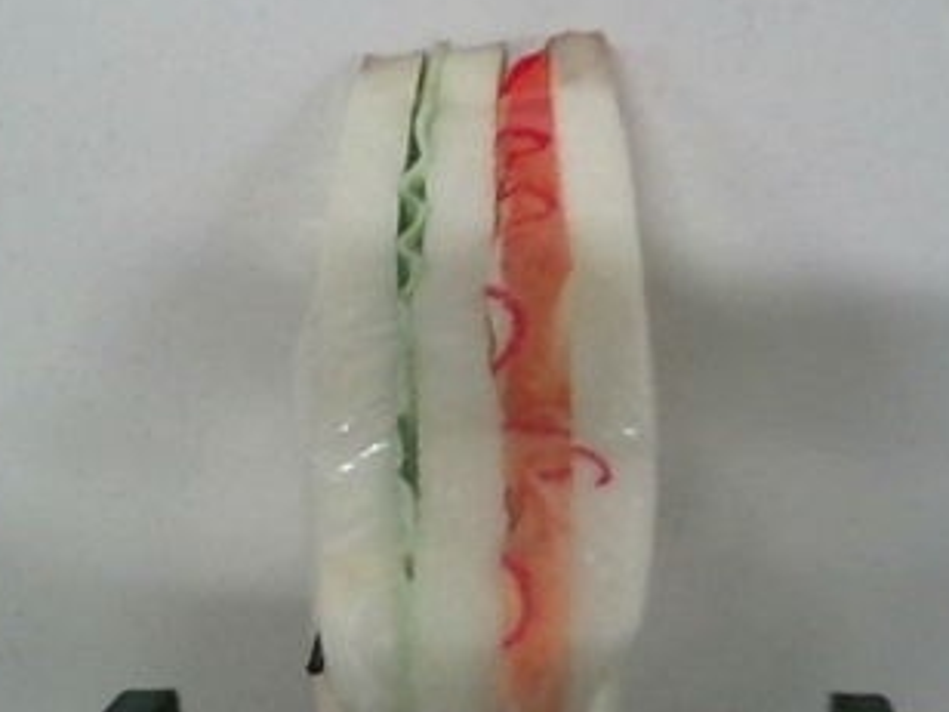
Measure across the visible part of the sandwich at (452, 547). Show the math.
True size ≈ 4.7 cm
Endpoints: (309, 551), (654, 542)
Apparent size = √((654 − 309)² + (551 − 542)²) = 345 px
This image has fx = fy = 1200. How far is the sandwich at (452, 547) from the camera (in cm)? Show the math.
Distance = focal length × true size / apparent size = 1200 × 4.7 / 345 = 16.3 cm
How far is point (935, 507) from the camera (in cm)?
24.4
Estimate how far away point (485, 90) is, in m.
0.19
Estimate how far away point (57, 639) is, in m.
0.24
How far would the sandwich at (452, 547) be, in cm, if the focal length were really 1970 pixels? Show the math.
Distance = focal length × true size / apparent size = 1970 × 4.7 / 345 = 26.8 cm
